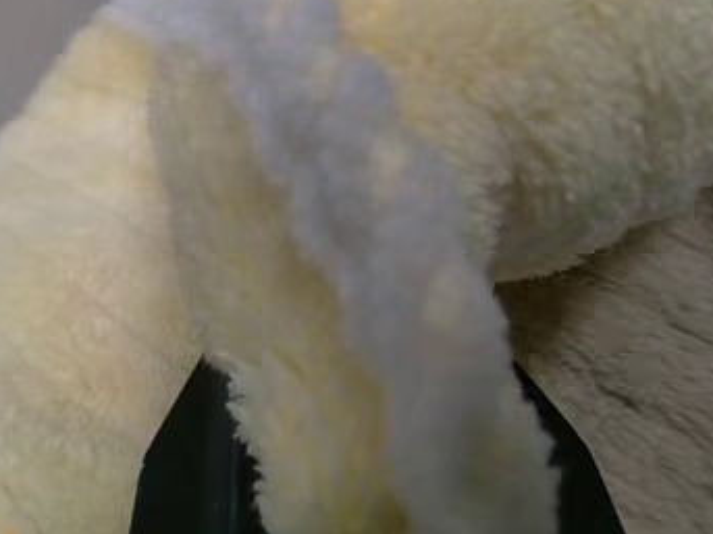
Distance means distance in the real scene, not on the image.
Q1. How long would a straight line from pixel (148,267) to pixel (7,501) be?
A1. From pixel (148,267) to pixel (7,501) it is 0.032 m.

Q2. How far does the camera sit from pixel (7,501)?
A2. Along the camera's viewing axis, pixel (7,501) is 0.091 m out.

Q3. pixel (148,267) vs pixel (360,462), which is further away
A3. Out of pixel (148,267) and pixel (360,462), the one further from the camera is pixel (148,267).

